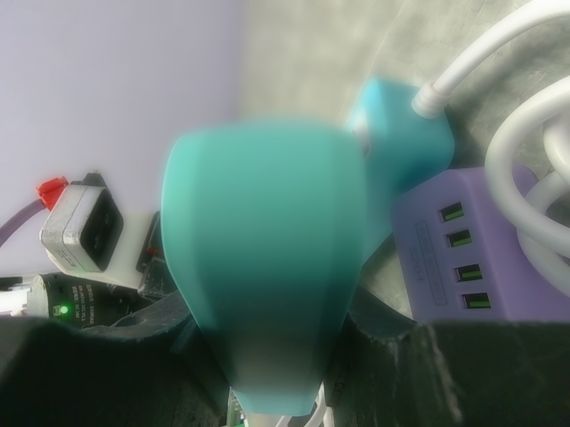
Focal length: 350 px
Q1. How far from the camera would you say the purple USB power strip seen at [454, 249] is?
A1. The depth of the purple USB power strip seen at [454, 249] is 12.4 cm.

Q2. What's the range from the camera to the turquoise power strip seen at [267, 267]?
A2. By my estimate, the turquoise power strip seen at [267, 267] is 6.3 cm from the camera.

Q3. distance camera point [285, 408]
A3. The estimated depth of point [285, 408] from the camera is 12.2 cm.

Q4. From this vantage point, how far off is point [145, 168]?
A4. The depth of point [145, 168] is 68.0 cm.

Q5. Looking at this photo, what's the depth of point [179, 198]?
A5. From the viewpoint of this photo, point [179, 198] is 6.2 cm away.

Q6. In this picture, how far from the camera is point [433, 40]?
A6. The image puts point [433, 40] at a depth of 16.5 cm.

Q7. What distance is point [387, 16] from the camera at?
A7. Point [387, 16] sits 19.7 cm from the camera.

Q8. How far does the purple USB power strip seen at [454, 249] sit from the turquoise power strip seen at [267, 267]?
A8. The real-world distance between the turquoise power strip seen at [267, 267] and the purple USB power strip seen at [454, 249] is approximately 8.7 cm.

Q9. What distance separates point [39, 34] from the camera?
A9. By my estimate, point [39, 34] is 50.0 cm from the camera.

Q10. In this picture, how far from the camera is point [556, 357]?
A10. Looking through the camera, point [556, 357] is about 3.1 cm away.

